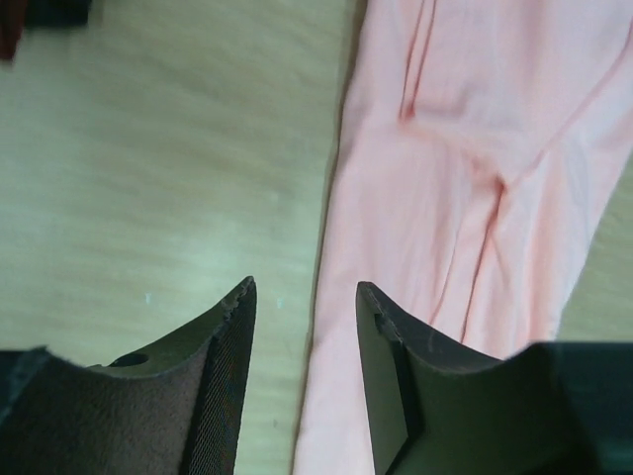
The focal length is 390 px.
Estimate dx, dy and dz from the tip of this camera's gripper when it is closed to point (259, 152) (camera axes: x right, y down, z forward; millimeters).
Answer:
(-30, -68, 72)

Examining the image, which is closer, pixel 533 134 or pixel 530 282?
pixel 533 134

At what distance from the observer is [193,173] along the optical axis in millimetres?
216

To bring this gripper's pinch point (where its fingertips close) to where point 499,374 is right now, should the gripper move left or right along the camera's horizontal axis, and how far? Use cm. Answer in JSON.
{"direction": "right", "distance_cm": 2.4}

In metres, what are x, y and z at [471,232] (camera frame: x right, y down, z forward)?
(0.112, -0.006, 0.281)

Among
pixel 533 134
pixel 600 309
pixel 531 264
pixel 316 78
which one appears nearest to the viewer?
pixel 316 78

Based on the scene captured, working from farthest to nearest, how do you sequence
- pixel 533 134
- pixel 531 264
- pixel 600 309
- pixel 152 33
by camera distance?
pixel 600 309
pixel 531 264
pixel 533 134
pixel 152 33

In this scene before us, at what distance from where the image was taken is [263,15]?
19.8 cm

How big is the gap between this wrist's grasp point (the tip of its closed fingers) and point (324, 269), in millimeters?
110

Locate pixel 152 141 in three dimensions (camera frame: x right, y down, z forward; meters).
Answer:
(-0.087, -0.052, 0.204)

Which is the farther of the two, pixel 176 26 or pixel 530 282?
pixel 530 282

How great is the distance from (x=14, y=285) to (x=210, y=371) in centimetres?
19.6

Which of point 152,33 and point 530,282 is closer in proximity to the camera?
point 152,33

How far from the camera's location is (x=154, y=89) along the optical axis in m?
0.20

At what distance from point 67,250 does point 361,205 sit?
0.565 feet

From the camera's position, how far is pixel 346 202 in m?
0.25

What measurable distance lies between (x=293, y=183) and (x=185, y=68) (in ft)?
0.27

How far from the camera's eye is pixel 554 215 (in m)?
0.30

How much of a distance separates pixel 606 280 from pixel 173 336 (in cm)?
38.5

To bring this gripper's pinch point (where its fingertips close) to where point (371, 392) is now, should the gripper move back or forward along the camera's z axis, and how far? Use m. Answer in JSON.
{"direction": "back", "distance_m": 0.039}

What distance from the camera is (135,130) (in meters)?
0.20

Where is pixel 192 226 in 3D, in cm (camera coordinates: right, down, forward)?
(-7.3, -0.8, 22.5)

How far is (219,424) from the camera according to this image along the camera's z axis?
8.5 cm

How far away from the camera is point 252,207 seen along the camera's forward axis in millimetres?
231

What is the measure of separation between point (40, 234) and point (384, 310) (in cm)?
19.3

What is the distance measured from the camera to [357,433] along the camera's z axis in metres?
0.32
